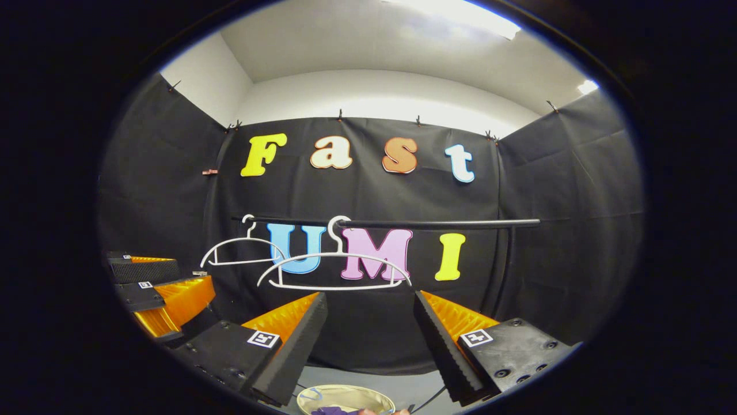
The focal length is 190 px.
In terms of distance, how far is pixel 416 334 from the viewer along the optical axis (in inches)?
33.33

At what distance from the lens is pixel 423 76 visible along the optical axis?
1.36 meters

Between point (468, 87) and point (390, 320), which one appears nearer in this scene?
point (390, 320)

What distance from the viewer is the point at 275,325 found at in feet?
0.26

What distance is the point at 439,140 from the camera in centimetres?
105.3

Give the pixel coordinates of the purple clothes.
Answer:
(334, 411)

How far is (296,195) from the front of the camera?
0.92m

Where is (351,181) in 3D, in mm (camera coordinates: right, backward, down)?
(-99, -970, -187)

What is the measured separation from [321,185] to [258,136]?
607mm

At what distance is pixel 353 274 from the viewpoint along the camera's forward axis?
88.1 centimetres

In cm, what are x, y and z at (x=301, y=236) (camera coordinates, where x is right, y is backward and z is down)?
(-35.0, -89.0, 13.9)

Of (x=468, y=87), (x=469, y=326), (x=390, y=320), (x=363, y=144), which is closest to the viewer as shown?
(x=469, y=326)

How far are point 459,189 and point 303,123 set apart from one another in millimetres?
1077

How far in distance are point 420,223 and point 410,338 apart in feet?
3.21

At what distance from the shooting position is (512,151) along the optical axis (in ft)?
3.12

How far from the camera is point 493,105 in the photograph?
4.428 ft

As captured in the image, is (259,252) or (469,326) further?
(259,252)

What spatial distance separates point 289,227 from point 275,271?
0.961 feet
